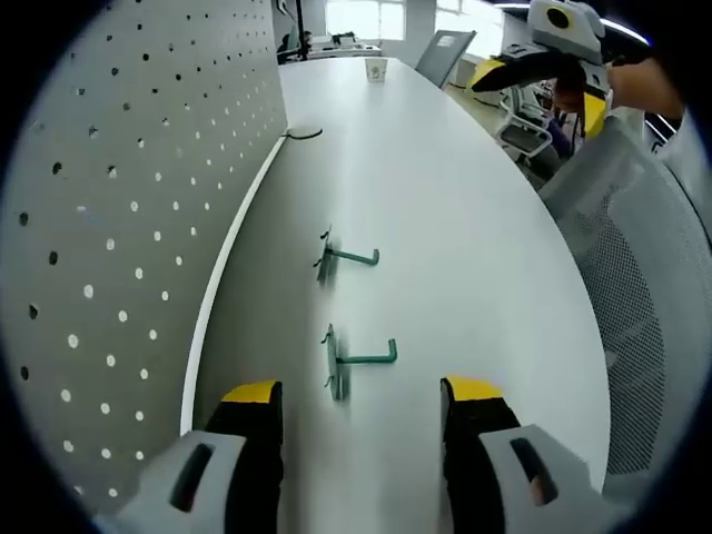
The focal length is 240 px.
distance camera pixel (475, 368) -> Its depth is about 0.132m.
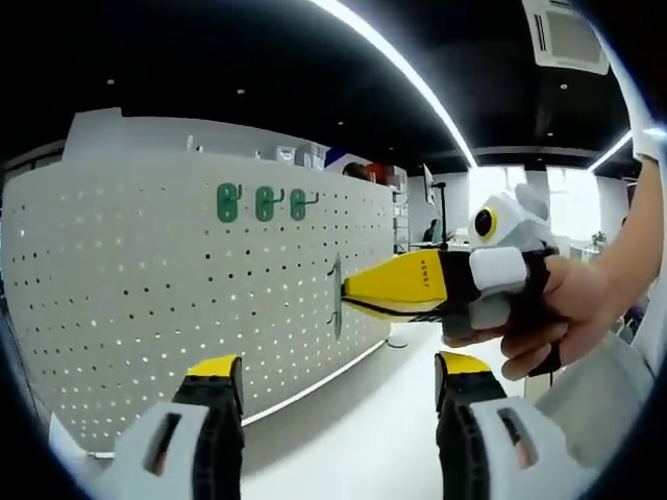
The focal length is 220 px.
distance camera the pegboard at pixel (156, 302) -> Its depth is about 0.169m.
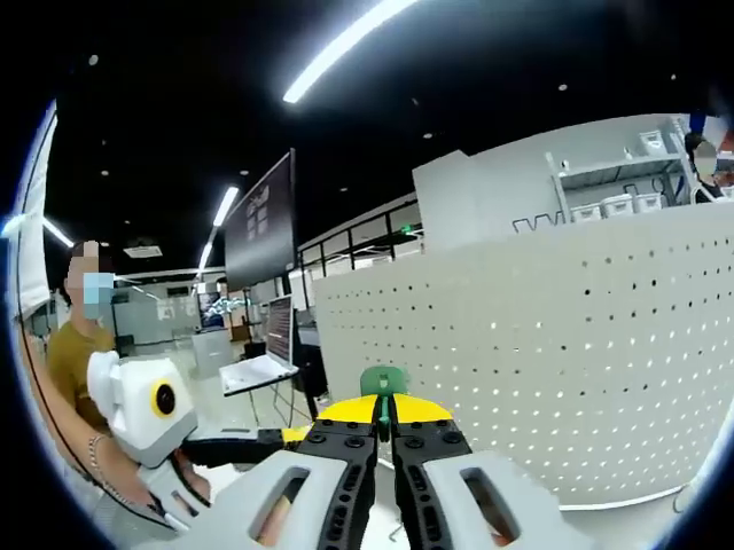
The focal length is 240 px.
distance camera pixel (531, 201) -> Its depth is about 2.152m.
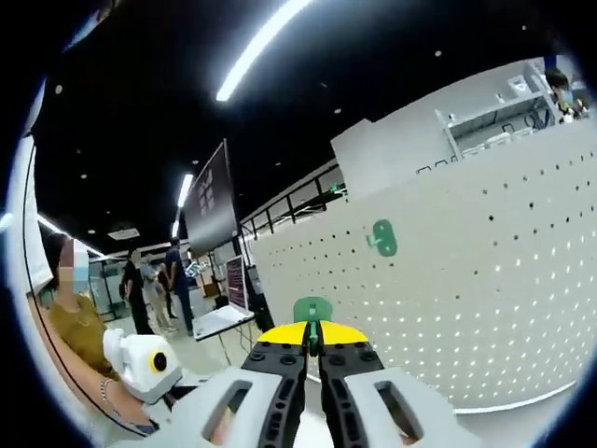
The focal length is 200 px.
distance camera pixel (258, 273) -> Its depth is about 0.473m.
